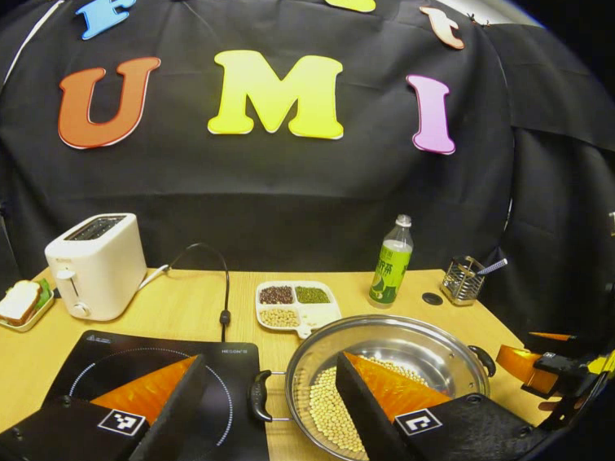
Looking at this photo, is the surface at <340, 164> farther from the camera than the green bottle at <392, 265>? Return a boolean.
True
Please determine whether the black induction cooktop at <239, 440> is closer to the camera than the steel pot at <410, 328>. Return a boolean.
True
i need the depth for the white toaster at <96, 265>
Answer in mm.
Roughly 300 mm.
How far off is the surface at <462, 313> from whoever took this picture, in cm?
It's 47.0 cm away.
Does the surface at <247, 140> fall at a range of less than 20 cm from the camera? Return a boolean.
False
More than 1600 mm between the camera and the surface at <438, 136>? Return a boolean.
False
